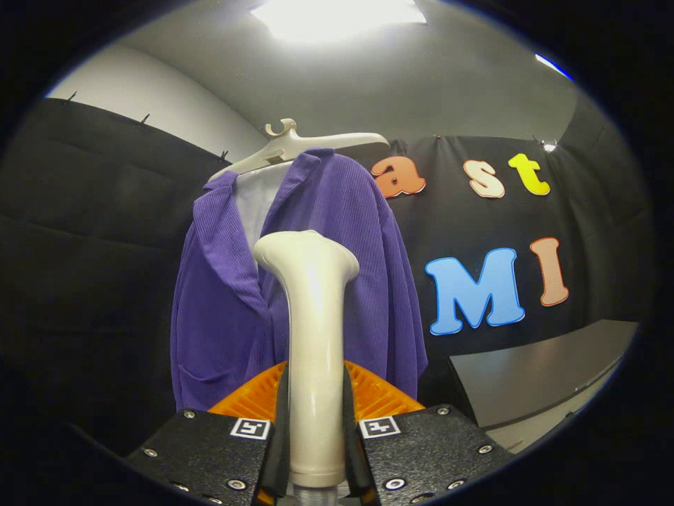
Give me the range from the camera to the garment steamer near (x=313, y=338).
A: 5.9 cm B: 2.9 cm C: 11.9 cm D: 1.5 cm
C
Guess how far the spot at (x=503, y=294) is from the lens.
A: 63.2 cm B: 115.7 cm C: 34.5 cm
A
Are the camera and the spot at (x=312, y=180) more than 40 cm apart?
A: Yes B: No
B
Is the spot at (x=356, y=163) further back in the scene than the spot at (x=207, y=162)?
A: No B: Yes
A
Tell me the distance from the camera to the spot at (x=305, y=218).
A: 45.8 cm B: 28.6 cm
B
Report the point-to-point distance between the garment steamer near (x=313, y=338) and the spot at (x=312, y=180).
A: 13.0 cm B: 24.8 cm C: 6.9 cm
B
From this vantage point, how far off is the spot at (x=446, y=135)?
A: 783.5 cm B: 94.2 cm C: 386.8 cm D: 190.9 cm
B
